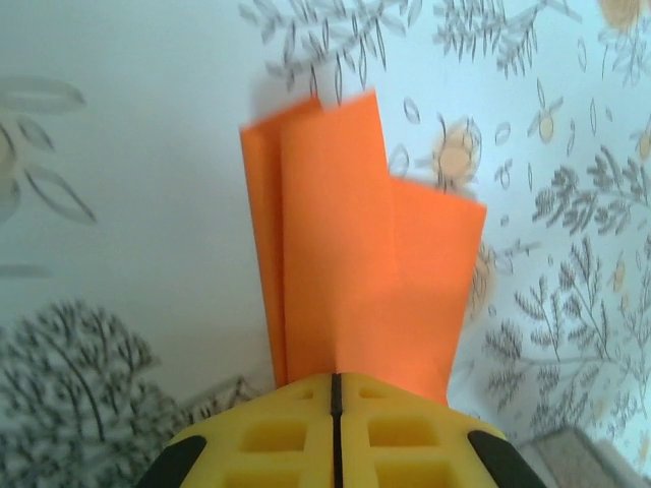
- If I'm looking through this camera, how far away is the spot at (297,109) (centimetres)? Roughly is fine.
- About 8 centimetres.
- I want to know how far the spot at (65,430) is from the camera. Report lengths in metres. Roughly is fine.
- About 0.07 metres.
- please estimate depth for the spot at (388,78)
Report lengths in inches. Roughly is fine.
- About 4 inches.
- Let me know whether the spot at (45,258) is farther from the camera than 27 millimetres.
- Yes.
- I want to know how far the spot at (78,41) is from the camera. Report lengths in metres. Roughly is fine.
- About 0.06 metres.
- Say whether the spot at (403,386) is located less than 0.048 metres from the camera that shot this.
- No.
